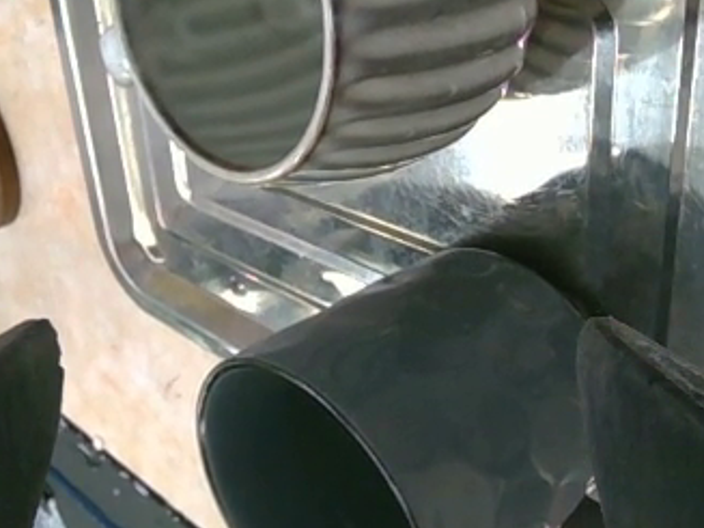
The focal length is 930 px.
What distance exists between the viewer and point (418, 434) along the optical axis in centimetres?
21.9

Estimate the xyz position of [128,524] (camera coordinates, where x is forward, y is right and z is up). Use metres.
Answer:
(0.598, -0.142, -0.165)

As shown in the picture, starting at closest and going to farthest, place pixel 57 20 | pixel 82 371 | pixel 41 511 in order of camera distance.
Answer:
pixel 57 20, pixel 82 371, pixel 41 511

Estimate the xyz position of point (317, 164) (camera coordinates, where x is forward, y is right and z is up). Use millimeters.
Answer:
(205, -8, 22)

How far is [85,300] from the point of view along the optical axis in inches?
20.58

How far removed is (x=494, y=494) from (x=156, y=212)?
24.2cm

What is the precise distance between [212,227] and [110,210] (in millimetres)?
70

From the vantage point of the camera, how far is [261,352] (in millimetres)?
232

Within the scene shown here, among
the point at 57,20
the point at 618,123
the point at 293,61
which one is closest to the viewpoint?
the point at 618,123

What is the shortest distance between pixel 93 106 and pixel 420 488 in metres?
0.265

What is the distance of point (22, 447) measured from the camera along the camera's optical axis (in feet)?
0.426

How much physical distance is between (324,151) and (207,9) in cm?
7.4

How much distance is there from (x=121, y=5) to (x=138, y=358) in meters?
0.292

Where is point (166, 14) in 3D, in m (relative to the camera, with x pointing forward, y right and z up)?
(0.242, -0.049, 0.066)

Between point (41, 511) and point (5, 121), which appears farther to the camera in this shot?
point (41, 511)

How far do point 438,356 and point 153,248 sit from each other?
0.760ft

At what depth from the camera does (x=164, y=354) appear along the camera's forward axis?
0.476m

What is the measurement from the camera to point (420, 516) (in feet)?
0.691

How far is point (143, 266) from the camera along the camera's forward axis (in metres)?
0.442

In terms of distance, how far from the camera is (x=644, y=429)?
12.0 centimetres

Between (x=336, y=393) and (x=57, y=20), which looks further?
(x=57, y=20)

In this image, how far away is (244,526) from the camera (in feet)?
0.905
